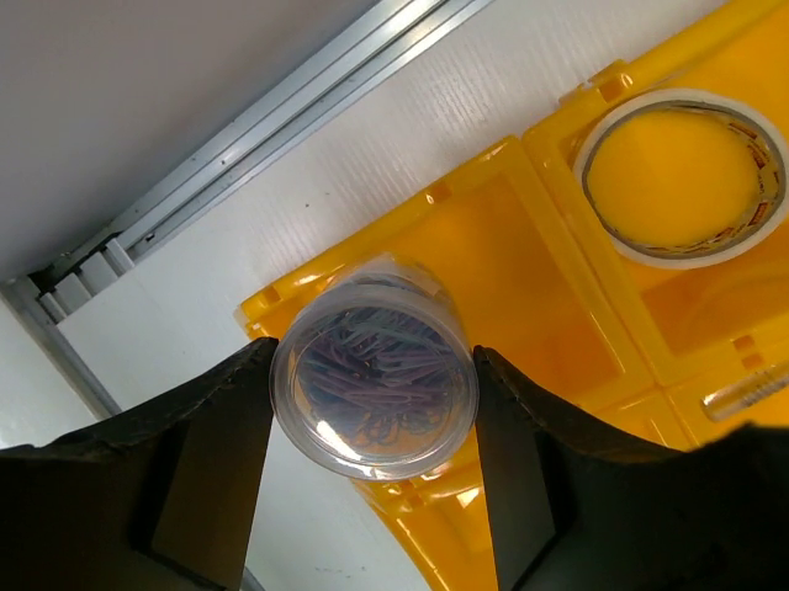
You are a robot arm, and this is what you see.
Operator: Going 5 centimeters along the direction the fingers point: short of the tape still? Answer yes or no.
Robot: yes
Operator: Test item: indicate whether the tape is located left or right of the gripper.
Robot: It's right for the tape.
